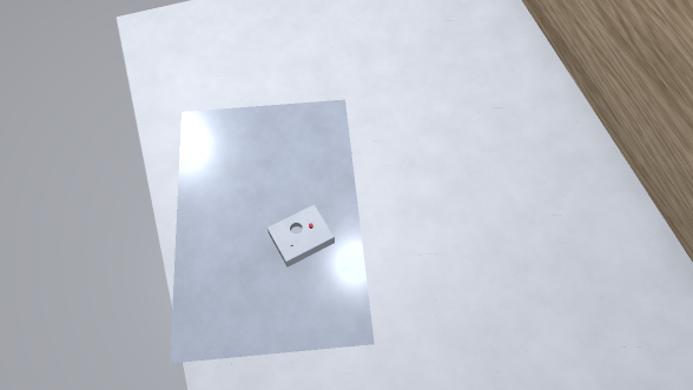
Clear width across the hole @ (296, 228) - 2.1 cm
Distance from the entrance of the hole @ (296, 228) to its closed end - 1.5 cm
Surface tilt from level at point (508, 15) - 0°
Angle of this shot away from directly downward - 29°
